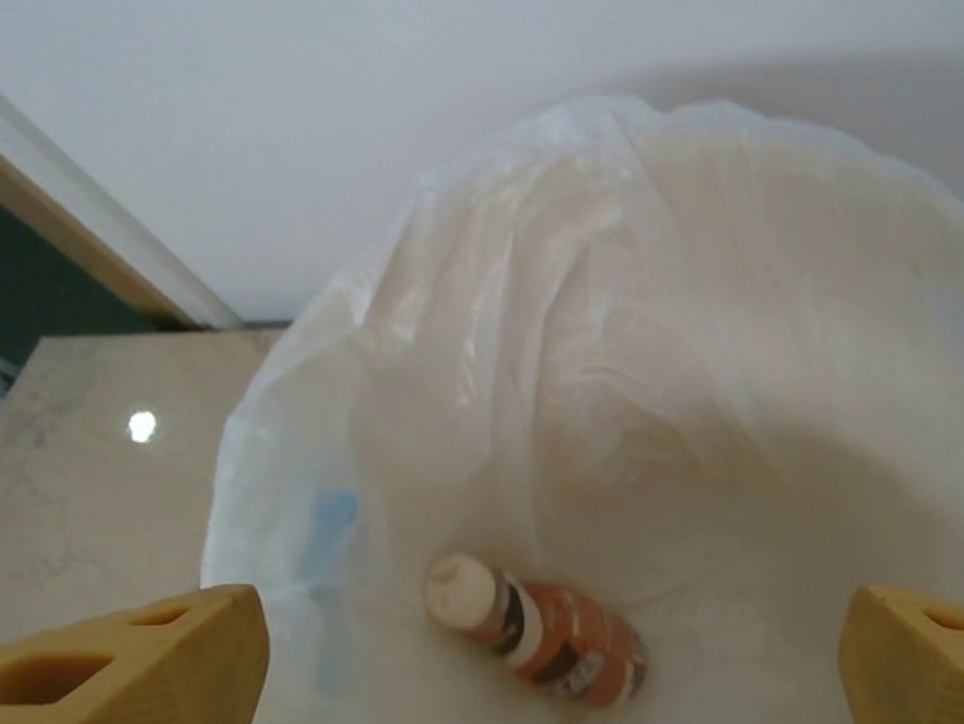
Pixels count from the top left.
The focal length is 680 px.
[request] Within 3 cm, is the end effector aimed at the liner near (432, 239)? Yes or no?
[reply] no
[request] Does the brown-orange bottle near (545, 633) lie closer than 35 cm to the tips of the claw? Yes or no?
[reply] yes
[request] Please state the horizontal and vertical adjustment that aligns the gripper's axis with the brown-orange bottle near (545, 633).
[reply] left by 5 mm / down by 206 mm
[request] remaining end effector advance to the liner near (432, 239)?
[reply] about 197 mm
